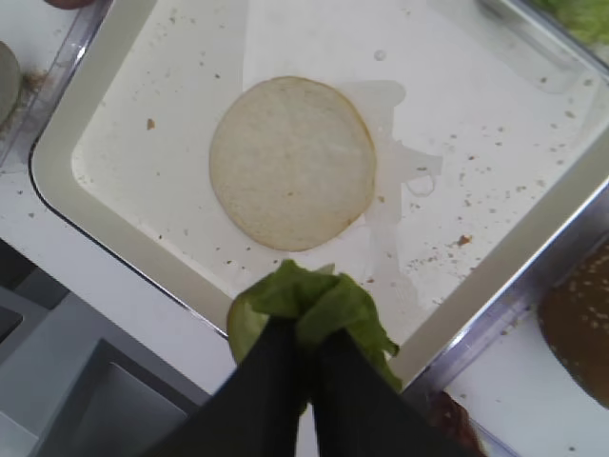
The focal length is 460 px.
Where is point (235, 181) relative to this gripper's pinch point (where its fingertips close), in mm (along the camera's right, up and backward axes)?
(-41, 52, -147)

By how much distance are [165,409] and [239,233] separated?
1.092ft

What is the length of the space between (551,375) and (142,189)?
27.4 cm

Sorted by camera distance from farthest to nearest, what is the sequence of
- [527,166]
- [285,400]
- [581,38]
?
[527,166] → [581,38] → [285,400]

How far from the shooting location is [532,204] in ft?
0.85

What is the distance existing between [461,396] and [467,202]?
0.12 m

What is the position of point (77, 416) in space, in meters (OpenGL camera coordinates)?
(-0.225, -0.199, -0.460)

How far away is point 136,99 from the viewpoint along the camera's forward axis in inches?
10.86

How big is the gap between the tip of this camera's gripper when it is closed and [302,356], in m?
0.02

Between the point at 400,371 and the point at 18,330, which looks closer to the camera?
the point at 400,371

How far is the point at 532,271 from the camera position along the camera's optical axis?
0.811ft

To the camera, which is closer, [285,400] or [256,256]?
[285,400]

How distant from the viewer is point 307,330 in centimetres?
10.0

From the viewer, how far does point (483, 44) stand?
244 mm

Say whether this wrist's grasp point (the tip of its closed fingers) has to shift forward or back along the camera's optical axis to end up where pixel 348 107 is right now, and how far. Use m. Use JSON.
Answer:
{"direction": "forward", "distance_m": 0.130}

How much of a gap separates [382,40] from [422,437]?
0.735 ft

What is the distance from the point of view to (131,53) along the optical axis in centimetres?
27.0

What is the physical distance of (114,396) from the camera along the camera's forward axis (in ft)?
1.66

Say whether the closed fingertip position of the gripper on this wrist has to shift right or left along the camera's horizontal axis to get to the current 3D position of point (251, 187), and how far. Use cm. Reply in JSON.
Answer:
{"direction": "left", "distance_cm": 3.2}

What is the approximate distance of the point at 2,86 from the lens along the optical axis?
0.859 ft

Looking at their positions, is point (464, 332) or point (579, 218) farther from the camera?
point (464, 332)

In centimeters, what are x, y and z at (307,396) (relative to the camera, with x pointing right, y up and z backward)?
(0.0, -4.0, -10.1)

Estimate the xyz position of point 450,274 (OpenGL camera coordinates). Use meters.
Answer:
(0.085, -0.036, -0.275)

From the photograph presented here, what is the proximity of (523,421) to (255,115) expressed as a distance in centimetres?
24.9

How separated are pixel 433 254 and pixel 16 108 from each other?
0.872 feet

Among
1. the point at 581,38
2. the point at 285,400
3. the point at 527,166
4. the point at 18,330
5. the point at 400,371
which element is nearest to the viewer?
the point at 285,400

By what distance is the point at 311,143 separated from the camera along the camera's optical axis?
0.26m
